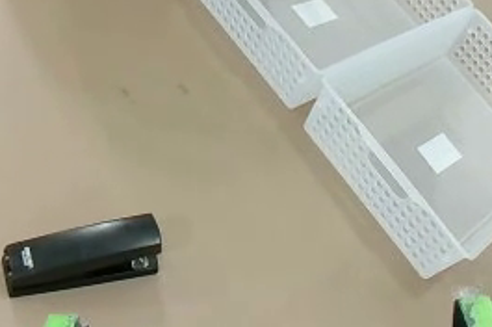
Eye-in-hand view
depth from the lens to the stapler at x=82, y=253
about 46.5 cm
